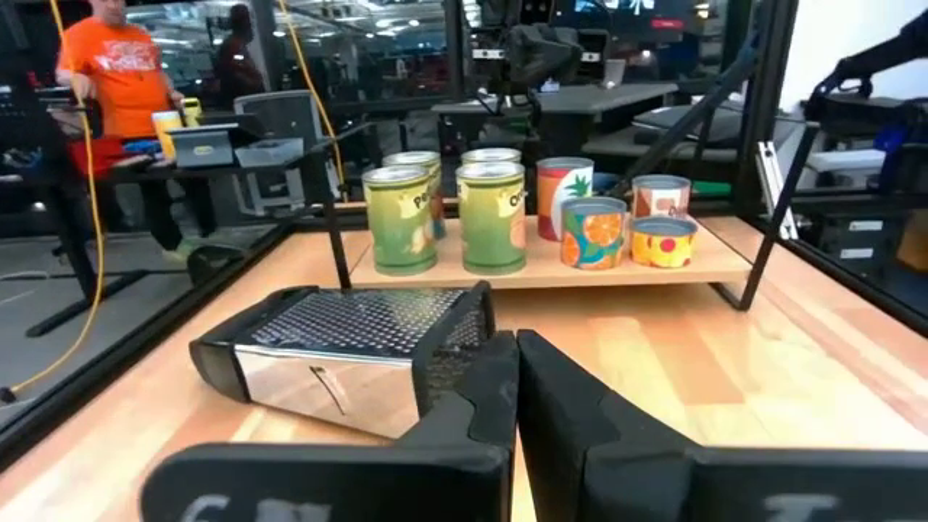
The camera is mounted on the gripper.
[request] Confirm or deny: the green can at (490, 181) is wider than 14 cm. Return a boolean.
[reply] False
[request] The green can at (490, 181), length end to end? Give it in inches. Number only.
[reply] 4.2
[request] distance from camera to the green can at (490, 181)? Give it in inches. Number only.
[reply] 16.6
